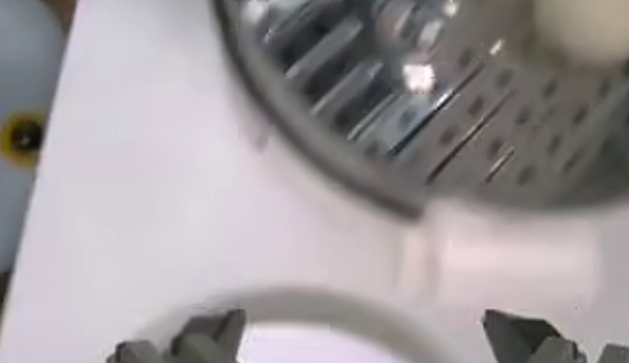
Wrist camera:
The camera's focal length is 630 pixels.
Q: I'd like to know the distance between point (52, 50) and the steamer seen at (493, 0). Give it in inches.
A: Around 33.8in
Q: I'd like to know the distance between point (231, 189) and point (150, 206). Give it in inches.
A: Around 2.3in
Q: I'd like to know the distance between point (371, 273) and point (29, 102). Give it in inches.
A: Around 29.3in
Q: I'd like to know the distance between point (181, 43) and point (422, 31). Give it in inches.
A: Around 8.5in
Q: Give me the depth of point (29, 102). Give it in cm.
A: Around 99.9cm
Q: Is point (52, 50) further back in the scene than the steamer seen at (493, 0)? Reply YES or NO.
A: YES
